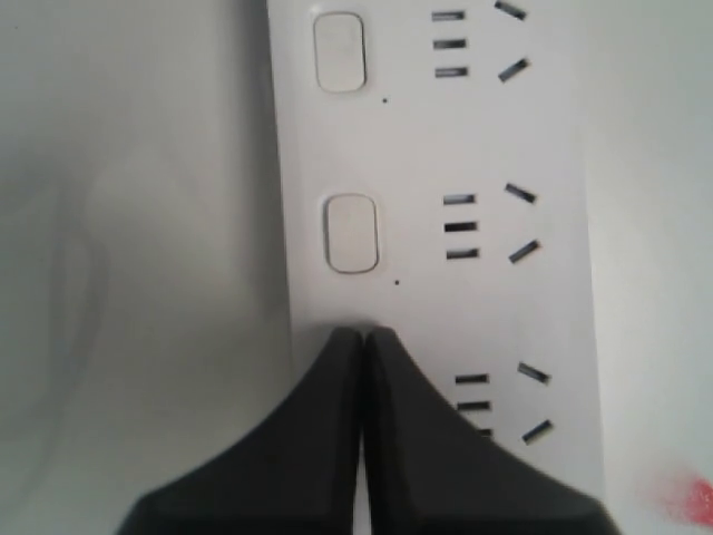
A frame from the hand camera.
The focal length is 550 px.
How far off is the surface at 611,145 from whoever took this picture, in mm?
about 149 mm
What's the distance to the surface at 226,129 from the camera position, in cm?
about 14.7 cm
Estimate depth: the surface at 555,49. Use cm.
about 12.5 cm
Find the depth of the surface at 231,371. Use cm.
about 15.1 cm
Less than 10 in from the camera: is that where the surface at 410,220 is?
yes
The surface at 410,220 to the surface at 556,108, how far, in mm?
about 42 mm
